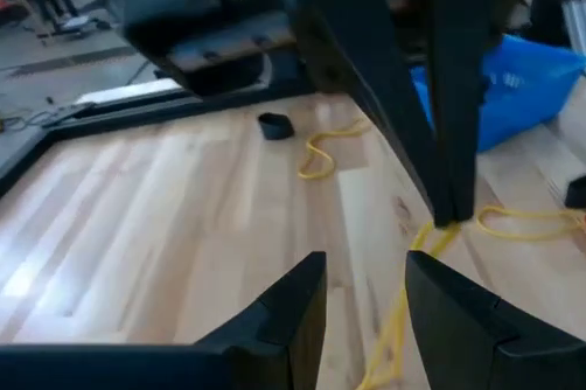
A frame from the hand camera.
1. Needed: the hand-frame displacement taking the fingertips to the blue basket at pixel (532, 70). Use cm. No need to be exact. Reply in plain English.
21 cm right, 5 cm up and 35 cm forward, relative to the hand.
